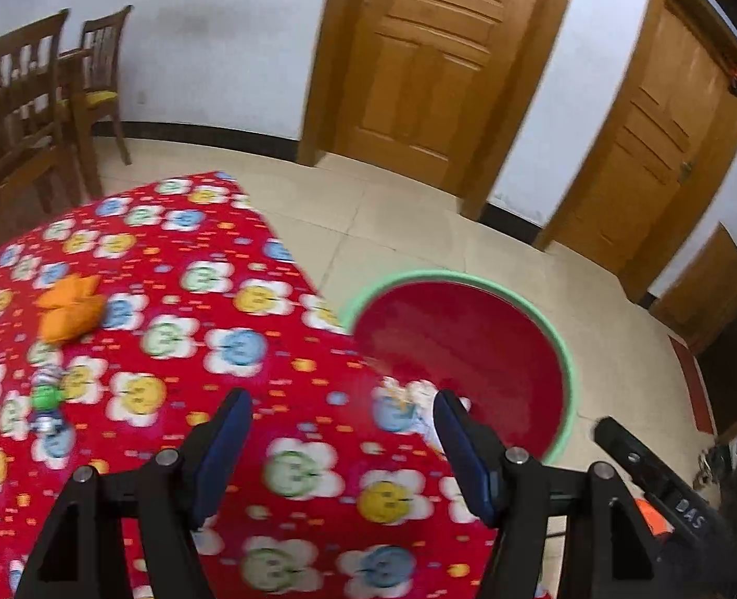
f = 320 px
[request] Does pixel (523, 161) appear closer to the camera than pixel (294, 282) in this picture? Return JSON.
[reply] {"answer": false}
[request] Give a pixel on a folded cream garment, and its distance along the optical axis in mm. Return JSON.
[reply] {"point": null, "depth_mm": null}
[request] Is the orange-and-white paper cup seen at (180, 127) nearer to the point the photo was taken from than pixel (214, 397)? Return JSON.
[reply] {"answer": null}
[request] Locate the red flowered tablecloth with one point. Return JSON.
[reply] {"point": [245, 298]}
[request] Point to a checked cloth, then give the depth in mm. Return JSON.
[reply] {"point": null, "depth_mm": null}
